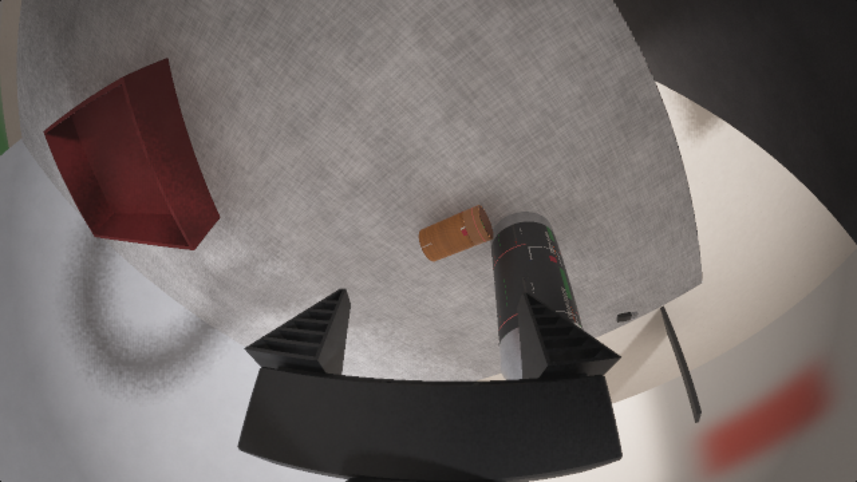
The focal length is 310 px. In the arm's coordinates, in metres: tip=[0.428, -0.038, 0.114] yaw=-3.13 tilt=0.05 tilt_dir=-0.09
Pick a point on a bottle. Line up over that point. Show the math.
Bottle: pixel (530, 271)
Where the gripper would land: (444, 167)
Gap right in the picture ≈ 0.070 m
Gap up in the picture ≈ -0.043 m
Picture right, in the arm's axes = (cos(yaw), sin(yaw)) = (cos(-3.13), sin(-3.13)) = (-1.000, -0.012)
Picture up, in the arm's axes = (-sin(yaw), cos(yaw)) = (0.012, -1.000)
Move = gap right × picture right + gap up × picture up = 0.070 × (-1.000, -0.012) + (-0.043) × (0.012, -1.000) = (-0.071, 0.042) m
New position = tip + move = (0.428, -0.038) + (-0.071, 0.042) = (0.357, 0.004) m
Distance to move = √((-0.071)² + 0.042²) = 0.082 m
Lined up to begin with (within 0.02 m)? 0.082 ≥ 0.02, so no
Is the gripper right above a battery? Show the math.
Battery: pixel (455, 233)
Where the gripper would land: (444, 167)
Gap right in the picture ≈ 0.012 m
Gap up in the picture ≈ -0.048 m
Picture right, in the arm's axes = (cos(yaw), sin(yaw)) = (cos(-3.13), sin(-3.13)) = (-1.000, -0.012)
Picture up, in the arm's axes = (-sin(yaw), cos(yaw)) = (0.012, -1.000)
Move = gap right × picture right + gap up × picture up = 0.012 × (-1.000, -0.012) + (-0.048) × (0.012, -1.000) = (-0.013, 0.048) m
New position = tip + move = (0.428, -0.038) + (-0.013, 0.048) = (0.415, 0.010) m
Distance to move = √((-0.013)² + 0.048²) = 0.050 m
Lined up (within 0.02 m)? 0.050 ≥ 0.02, so no
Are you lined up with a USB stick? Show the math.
USB stick: pixel (627, 316)
Where the gripper would land: (444, 167)
Gap right in the picture ≈ 0.273 m
Gap up in the picture ≈ -0.203 m
Picture right, in the arm's axes = (cos(yaw), sin(yaw)) = (cos(-3.13), sin(-3.13)) = (-1.000, -0.012)
Picture up, in the arm's axes = (-sin(yaw), cos(yaw)) = (0.012, -1.000)
Move = gap right × picture right + gap up × picture up = 0.273 × (-1.000, -0.012) + (-0.203) × (0.012, -1.000) = (-0.275, 0.200) m
New position = tip + move = (0.428, -0.038) + (-0.275, 0.200) = (0.153, 0.162) m
Distance to move = √((-0.275)² + 0.200²) = 0.340 m
Lined up (within 0.02 m)? 0.340 ≥ 0.02, so no
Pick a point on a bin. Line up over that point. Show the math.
Bin: pixel (125, 168)
Where the gripper would land: (444, 167)
Gap right in the picture ≈ -0.426 m
Gap up in the picture ≈ 0.024 m
Picture right, in the arm's axes = (cos(yaw), sin(yaw)) = (cos(-3.13), sin(-3.13)) = (-1.000, -0.012)
Picture up, in the arm's axes = (-sin(yaw), cos(yaw)) = (0.012, -1.000)
Move = gap right × picture right + gap up × picture up = -0.426 × (-1.000, -0.012) + 0.024 × (0.012, -1.000) = (0.426, -0.019) m
New position = tip + move = (0.428, -0.038) + (0.426, -0.019) = (0.854, -0.057) m
Distance to move = √(0.426² + (-0.019)²) = 0.426 m
Lined up to begin with (within 0.02 m)? 0.426 ≥ 0.02, so no
